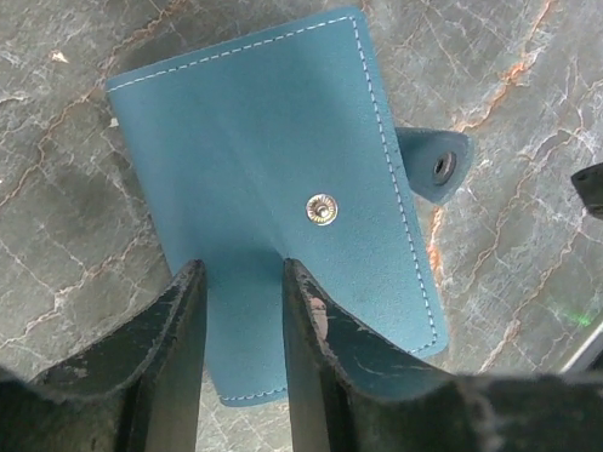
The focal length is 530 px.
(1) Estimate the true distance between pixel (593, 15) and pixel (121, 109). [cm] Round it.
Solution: Around 21 centimeters.
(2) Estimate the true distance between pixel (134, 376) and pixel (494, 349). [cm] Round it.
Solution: Around 19 centimeters.
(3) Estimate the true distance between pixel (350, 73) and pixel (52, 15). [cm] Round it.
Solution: Around 9 centimeters.
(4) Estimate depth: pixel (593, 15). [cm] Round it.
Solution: About 24 centimeters.
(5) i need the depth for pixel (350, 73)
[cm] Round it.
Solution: Maybe 14 centimeters.
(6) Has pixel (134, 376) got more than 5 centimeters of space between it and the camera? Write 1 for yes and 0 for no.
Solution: 1
